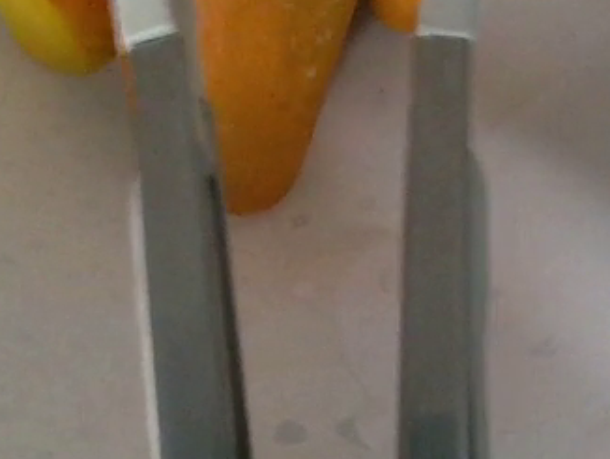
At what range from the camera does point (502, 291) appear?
0.646 ft

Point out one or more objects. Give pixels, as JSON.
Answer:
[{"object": "orange fake bread", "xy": [279, 59]}]

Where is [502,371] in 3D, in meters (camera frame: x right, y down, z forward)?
(0.053, 0.039, 0.195)

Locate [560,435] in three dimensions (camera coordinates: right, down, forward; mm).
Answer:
(66, 53, 183)

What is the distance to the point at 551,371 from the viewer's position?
0.612 feet

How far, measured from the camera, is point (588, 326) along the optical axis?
18.1 centimetres

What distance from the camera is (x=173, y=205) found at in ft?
0.297

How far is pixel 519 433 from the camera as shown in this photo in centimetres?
19.1

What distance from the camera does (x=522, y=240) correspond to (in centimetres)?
19.4

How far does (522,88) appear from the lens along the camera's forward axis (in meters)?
0.198

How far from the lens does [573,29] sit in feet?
0.624
